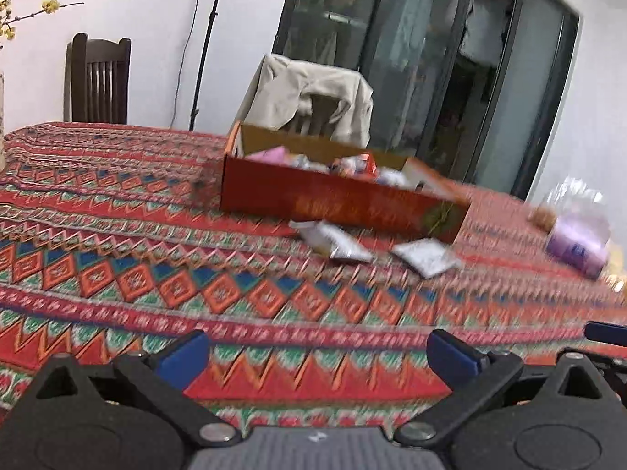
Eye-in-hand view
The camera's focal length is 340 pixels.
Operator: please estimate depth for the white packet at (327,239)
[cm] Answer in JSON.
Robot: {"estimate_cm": 35.3}
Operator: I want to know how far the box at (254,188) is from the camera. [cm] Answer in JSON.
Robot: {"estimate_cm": 37.6}
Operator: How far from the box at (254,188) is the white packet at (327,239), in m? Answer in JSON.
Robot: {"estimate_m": 0.104}
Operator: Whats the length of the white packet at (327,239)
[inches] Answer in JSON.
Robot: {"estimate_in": 3.5}
